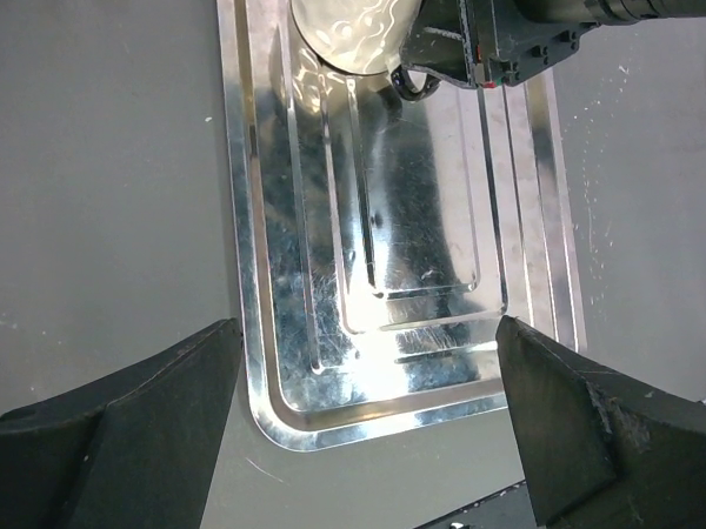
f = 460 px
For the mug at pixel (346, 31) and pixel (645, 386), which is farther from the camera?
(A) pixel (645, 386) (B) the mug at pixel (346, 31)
B

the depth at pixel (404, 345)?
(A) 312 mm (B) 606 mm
A

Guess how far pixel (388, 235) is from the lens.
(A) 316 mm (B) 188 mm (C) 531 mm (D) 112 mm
A

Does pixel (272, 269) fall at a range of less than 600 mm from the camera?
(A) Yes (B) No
A

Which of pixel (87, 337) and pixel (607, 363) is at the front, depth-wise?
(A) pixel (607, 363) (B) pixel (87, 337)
B

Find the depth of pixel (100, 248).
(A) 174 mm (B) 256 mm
B

